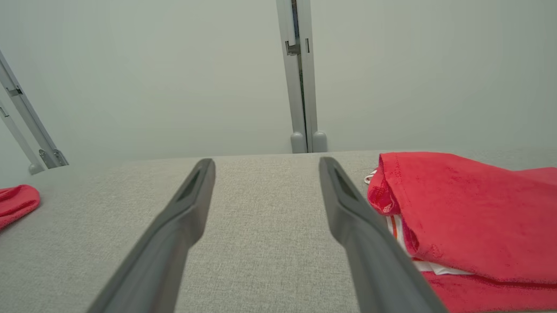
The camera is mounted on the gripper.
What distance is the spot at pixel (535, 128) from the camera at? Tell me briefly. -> About 70.1 cm.
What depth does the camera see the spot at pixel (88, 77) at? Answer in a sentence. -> It's roughly 79.7 cm from the lens.
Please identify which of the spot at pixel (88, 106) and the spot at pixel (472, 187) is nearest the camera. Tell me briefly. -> The spot at pixel (472, 187).
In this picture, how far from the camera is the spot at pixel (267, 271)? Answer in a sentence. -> The spot at pixel (267, 271) sits about 26.0 cm away.
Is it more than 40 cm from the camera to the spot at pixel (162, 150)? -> Yes
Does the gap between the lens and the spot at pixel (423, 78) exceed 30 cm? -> Yes
